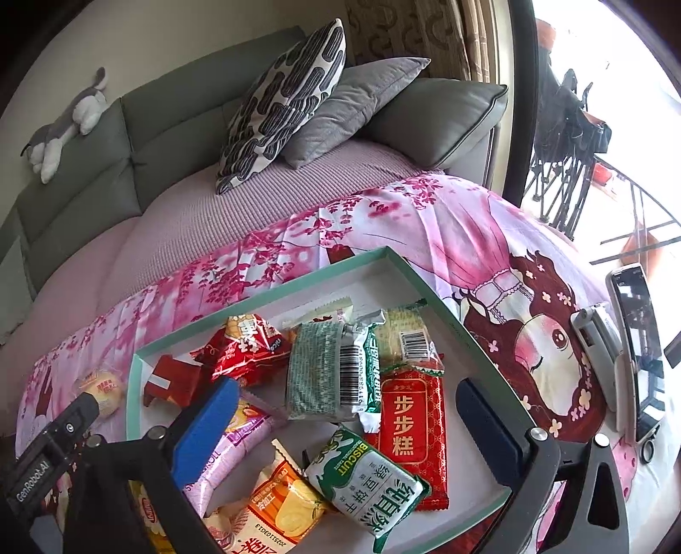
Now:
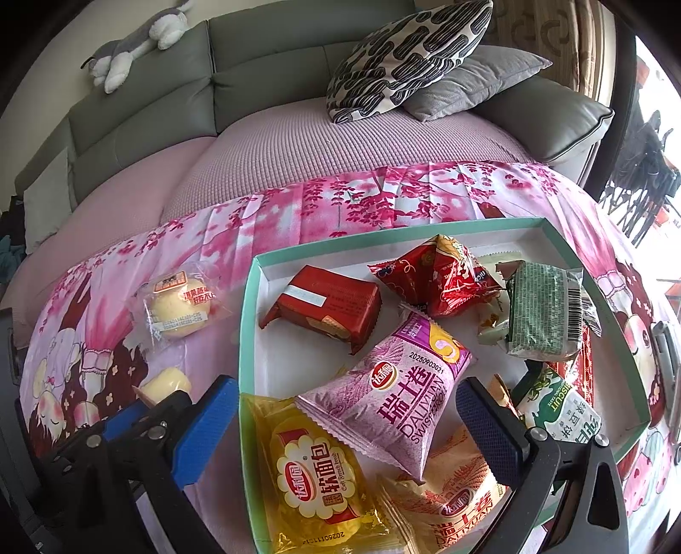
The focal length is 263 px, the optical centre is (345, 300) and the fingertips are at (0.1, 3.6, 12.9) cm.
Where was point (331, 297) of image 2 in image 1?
[173, 381]
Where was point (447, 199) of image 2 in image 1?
[295, 255]
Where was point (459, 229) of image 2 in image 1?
[288, 289]
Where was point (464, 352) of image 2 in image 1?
[256, 418]
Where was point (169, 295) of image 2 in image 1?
[90, 387]
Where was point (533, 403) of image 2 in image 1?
[318, 466]
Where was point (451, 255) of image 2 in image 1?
[231, 337]
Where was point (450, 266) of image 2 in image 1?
[227, 348]
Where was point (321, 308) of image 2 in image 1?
[167, 390]
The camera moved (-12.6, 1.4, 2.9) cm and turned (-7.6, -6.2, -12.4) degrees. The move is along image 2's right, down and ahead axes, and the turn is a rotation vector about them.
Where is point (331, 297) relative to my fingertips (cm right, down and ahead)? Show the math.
Match in image 1: (173, 381)
Lens distortion: too large to triangulate
Estimated depth: about 17.4 cm
Right of the camera = (x - centre x) * depth / focal length = (331 - 345) * 17.4 / 263 = -0.9 cm
Down from the camera = (y - centre y) * depth / focal length = (297 - 300) * 17.4 / 263 = -0.2 cm
From the fingertips = (right, down, depth) - fingertips = (-0.9, -0.2, 17.4) - (0.1, 3.6, 12.9) = (-1.0, -3.8, 4.5) cm
Between the fingers? no
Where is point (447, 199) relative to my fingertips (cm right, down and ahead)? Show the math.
Match in image 1: (295, 255)
Lens distortion: too large to triangulate
Estimated depth: about 26.9 cm
Right of the camera: about 11.8 cm
Down from the camera: about -11.6 cm
From the fingertips = (right, down, depth) - fingertips = (11.8, -11.6, 26.9) - (0.1, 3.6, 12.9) = (11.7, -15.2, 14.0) cm
Between the fingers? no
